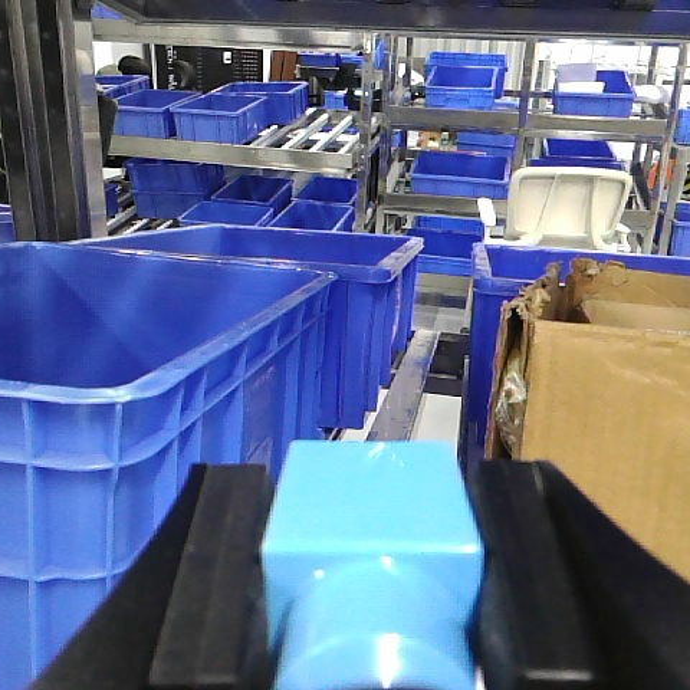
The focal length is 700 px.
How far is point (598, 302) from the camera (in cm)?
50.2
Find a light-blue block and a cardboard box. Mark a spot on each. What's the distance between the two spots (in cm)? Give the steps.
Light-blue block: pixel (373, 549), depth ~ 9.0 cm
Cardboard box: pixel (673, 391), depth ~ 33.9 cm
Difference in the image plane ~ 14.7 cm
Depth difference = 33.9 - 9.0 = 24.9 cm
Total distance = sqrt(difference in the image plane**2 + depth difference**2) = sqrt(14.7**2 + 24.9**2) = 28.9 cm
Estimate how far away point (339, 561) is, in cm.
8.9
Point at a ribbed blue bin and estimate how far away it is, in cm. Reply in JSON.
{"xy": [78, 373], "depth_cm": 69.5}
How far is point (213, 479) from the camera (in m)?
0.102
